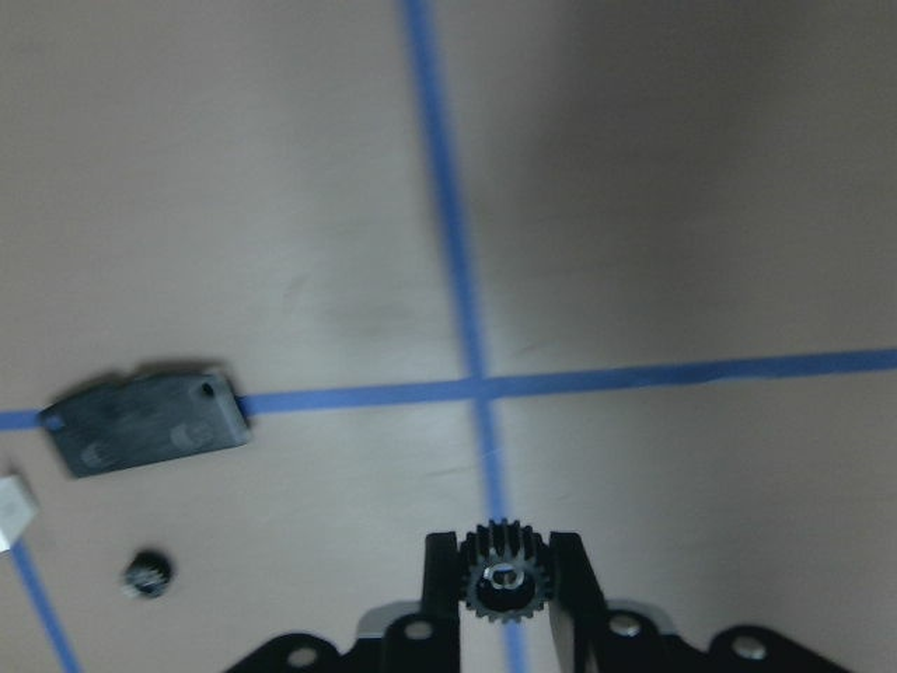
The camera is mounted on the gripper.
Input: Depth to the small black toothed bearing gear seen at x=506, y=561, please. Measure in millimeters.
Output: approximately 144 millimeters
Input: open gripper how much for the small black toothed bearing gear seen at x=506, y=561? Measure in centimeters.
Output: approximately 1.9 centimeters
